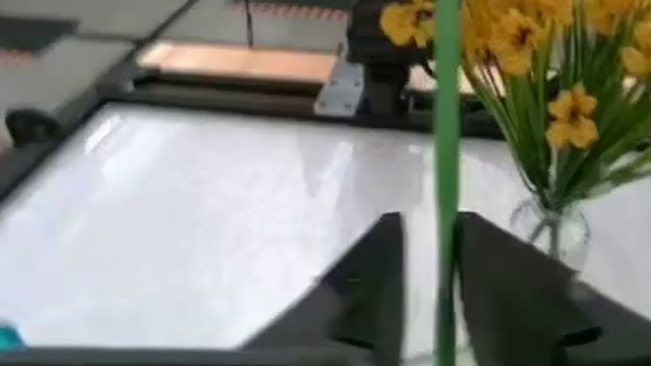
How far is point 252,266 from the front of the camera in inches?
19.51

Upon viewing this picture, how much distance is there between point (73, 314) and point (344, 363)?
1.609 feet

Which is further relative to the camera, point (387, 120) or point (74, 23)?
point (74, 23)

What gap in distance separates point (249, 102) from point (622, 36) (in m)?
0.490

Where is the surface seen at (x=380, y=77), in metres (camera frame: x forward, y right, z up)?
(0.609, 0.064, 0.122)

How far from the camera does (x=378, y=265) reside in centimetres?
8.0

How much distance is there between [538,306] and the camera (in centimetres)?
6.6

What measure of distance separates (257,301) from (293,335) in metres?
0.416

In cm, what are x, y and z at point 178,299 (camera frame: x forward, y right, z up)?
(47.4, -12.4, -9.9)

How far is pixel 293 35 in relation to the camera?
8.956ft

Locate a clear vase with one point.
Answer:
(553,230)

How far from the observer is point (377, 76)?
60.8 cm

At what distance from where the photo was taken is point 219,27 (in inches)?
114.71

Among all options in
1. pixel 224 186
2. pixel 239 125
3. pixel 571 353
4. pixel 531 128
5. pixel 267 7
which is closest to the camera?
pixel 571 353

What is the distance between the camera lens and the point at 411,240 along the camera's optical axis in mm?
504

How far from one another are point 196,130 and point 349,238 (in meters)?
0.262

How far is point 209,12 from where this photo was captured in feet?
10.042

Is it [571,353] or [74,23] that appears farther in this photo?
[74,23]
